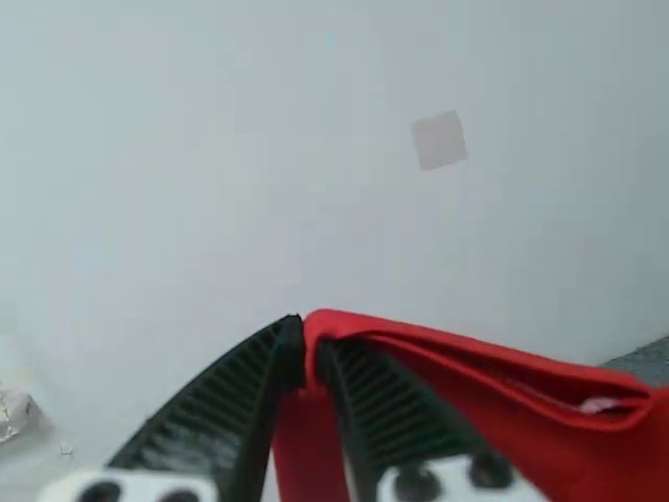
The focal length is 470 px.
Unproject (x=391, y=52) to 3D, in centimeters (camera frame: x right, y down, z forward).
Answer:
(6.4, -18.7, 45.7)

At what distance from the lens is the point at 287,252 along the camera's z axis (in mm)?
488

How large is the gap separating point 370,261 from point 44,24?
367 millimetres

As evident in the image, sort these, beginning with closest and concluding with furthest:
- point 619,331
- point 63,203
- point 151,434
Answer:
point 151,434 → point 63,203 → point 619,331

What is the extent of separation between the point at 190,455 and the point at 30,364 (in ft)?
1.487

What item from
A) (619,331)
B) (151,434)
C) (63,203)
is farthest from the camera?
(619,331)

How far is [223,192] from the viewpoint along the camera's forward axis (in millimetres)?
457

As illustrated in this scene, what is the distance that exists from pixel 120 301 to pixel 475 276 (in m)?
0.380

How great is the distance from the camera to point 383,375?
108 mm

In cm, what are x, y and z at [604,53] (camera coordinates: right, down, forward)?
(29.1, -20.2, 49.6)

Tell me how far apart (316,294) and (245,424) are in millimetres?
419

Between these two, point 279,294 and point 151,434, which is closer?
point 151,434

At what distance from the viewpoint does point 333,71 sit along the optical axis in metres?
0.451

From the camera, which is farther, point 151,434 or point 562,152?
point 562,152

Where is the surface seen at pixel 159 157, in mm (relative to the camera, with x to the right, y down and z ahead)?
(-151, -83, 436)

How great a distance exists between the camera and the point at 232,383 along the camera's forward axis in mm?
104

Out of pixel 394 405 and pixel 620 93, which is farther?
pixel 620 93

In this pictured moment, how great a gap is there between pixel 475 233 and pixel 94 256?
394mm

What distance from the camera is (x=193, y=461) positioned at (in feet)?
0.269

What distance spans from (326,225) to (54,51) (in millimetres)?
284

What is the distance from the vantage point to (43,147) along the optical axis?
412mm

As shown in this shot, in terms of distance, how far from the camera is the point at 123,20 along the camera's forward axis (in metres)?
0.404

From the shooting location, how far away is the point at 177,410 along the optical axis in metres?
0.094
